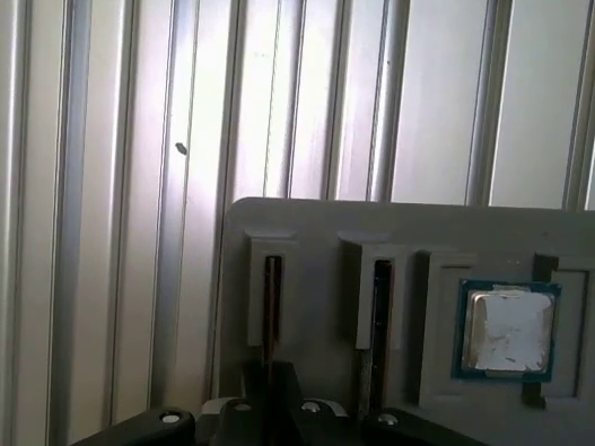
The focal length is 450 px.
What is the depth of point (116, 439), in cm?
9.7
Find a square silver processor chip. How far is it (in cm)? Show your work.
Pixel: (508, 318)
Endpoints: (465, 326), (551, 335)
Apparent size = √((551 - 465)² + (335 - 326)²) = 86 px
Physical size ≈ 3.2 cm
Distance from the camera = focal length · physical size / apparent size = 450 · 3.2 / 86 = 16.7 cm
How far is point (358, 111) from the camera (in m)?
0.17
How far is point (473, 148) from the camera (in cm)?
17.3
